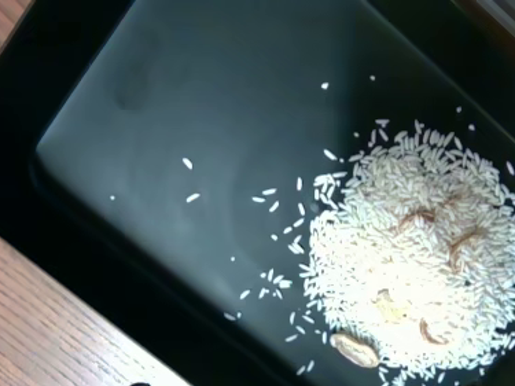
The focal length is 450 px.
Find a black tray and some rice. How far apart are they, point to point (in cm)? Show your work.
Black tray: at (198, 89), depth ≈ 20.8 cm
Rice: at (420, 245), depth ≈ 21.0 cm
Difference across the image ≈ 12.7 cm
Depth difference = 21.0 - 20.8 = 0.2 cm
Total distance = √(difference across the image² + depth difference²) = √(12.7² + 0.2²) = 12.7 cm
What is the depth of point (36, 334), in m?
0.241
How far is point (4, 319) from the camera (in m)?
0.240
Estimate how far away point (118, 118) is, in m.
0.212
